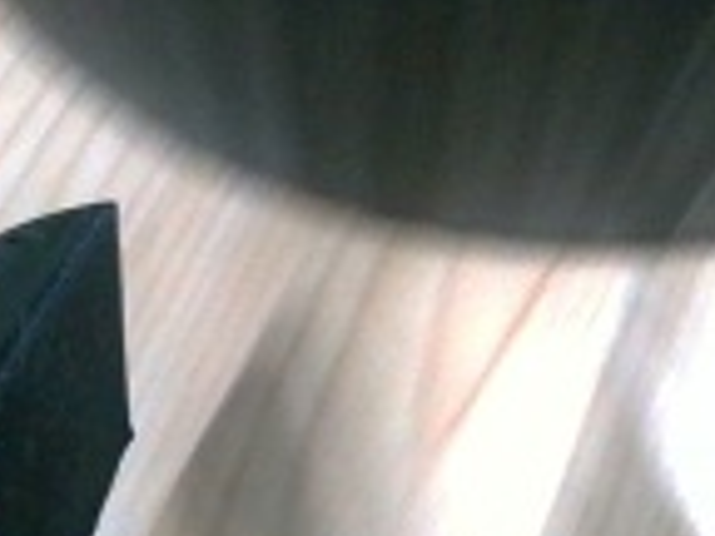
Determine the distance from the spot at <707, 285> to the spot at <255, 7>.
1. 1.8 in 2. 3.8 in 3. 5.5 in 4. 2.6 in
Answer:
4
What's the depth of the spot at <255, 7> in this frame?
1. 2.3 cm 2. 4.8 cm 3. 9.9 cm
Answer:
3
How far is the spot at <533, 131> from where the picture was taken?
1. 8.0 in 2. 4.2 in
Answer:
2
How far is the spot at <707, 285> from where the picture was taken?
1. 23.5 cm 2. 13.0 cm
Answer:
2
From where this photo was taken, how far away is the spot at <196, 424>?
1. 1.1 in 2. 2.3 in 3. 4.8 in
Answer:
3
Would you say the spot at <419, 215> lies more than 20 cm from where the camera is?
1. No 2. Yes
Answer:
1
